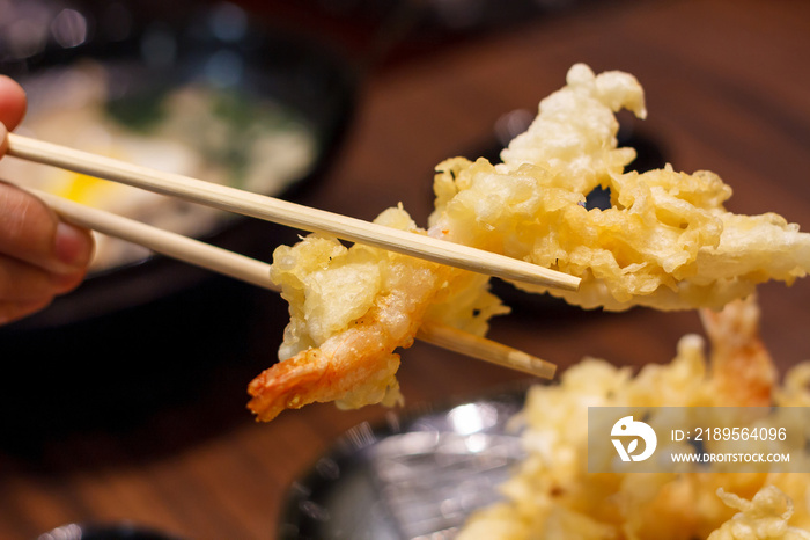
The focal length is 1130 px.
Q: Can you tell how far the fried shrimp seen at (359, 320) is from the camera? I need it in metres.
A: 0.248 m
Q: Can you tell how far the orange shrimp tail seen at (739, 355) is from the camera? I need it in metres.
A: 0.326 m
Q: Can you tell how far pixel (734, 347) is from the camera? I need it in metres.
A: 0.326 m
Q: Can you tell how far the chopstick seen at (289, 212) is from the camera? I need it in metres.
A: 0.252 m
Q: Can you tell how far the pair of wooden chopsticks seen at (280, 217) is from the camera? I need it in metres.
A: 0.253 m
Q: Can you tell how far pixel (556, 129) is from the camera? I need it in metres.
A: 0.272 m
